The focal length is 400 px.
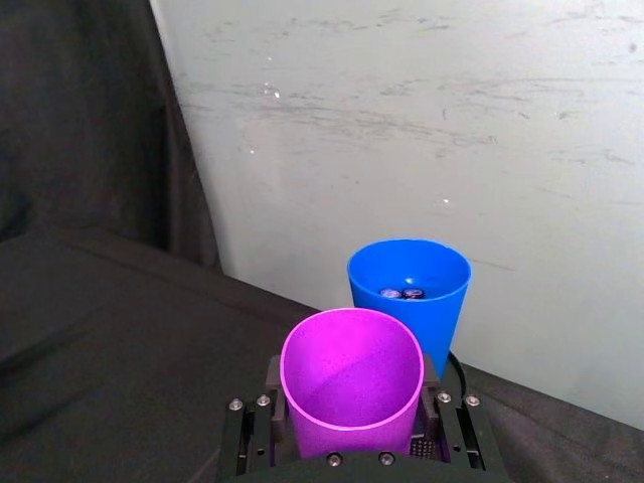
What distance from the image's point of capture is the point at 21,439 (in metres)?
0.33

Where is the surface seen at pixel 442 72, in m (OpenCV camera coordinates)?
(0.160, -0.224, 0.520)

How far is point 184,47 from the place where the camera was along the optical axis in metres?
0.78

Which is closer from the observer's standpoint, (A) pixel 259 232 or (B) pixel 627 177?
(B) pixel 627 177

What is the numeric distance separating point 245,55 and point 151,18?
21.2 centimetres

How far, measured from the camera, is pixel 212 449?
313mm

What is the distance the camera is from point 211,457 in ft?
1.01

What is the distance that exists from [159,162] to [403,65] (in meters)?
0.55

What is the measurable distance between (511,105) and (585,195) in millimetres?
143

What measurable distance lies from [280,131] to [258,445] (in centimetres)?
66.9

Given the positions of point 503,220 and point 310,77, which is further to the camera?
point 310,77

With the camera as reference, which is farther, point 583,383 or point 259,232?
point 259,232

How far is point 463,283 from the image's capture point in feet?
0.64

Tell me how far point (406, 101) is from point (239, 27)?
335 mm

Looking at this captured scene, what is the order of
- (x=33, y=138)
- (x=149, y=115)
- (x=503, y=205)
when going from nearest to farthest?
(x=503, y=205) < (x=33, y=138) < (x=149, y=115)

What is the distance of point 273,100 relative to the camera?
0.71 meters

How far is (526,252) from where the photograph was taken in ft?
1.83

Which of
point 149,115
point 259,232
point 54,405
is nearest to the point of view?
point 54,405

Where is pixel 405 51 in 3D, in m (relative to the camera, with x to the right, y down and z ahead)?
(0.114, -0.259, 0.536)

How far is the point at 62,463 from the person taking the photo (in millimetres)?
310

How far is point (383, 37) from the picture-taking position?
1.788 ft

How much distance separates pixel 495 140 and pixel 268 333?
1.244 ft

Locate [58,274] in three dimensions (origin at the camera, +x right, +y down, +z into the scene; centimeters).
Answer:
(-37.5, 4.6, 56.2)
